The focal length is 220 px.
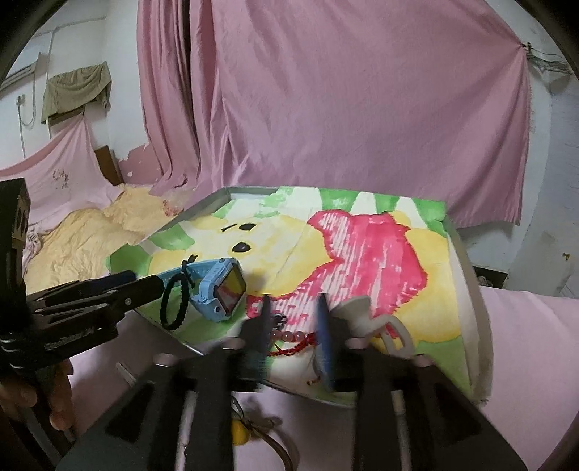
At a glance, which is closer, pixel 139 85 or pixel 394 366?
pixel 394 366

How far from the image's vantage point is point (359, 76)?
63.1cm

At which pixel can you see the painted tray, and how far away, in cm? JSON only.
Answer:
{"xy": [465, 272], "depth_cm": 16.3}

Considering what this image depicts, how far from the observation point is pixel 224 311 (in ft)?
0.542

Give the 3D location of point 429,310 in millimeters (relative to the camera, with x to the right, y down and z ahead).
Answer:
(123, 58, 163)

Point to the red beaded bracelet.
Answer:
(290, 339)

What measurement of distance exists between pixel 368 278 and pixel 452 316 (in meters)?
0.092

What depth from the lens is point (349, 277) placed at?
8.30 inches

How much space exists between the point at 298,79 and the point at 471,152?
736mm

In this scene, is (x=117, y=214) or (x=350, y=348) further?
(x=117, y=214)

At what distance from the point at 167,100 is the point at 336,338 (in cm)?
153.2

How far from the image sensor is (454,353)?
0.121m

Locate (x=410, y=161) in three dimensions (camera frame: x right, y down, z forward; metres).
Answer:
(0.466, -0.321, 0.731)

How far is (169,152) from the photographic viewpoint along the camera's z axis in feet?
4.568

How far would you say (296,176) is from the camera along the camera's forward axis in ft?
2.872

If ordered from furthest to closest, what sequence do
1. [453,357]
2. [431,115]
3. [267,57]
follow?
[267,57] > [431,115] > [453,357]

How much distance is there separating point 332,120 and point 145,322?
0.858 m

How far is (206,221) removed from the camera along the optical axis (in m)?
0.316

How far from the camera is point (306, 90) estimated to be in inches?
28.34
